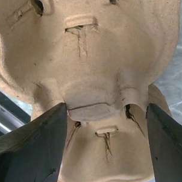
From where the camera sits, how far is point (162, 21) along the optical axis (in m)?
0.11

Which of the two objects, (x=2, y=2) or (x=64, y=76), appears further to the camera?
(x=64, y=76)

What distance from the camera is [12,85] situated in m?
0.14

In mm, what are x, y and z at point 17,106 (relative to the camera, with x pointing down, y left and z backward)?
(15, 74, -252)

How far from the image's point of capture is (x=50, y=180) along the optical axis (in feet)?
0.39

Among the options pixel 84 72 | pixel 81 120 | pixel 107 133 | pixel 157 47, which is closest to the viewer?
pixel 157 47

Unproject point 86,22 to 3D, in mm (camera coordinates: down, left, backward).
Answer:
(-44, 3, -150)

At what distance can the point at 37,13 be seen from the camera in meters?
0.15

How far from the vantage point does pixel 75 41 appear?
15.2 centimetres

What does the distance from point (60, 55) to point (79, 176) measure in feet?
0.39

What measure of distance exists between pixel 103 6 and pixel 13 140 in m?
0.10

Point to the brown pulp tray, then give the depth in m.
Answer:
(68, 14), 0.153 m

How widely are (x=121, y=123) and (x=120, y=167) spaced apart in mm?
38

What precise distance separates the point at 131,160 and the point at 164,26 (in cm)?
13.4

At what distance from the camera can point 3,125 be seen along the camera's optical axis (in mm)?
273

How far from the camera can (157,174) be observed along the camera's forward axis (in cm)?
11.2

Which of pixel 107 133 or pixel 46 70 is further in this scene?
pixel 107 133

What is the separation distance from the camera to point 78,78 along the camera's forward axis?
0.457 ft
